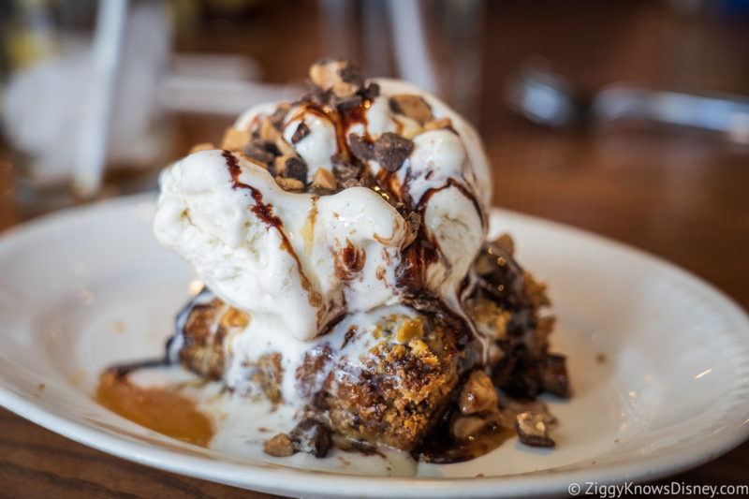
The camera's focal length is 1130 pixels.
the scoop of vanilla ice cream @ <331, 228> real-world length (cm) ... 9
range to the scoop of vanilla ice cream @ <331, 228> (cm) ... 31
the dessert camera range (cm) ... 31
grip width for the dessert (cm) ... 12
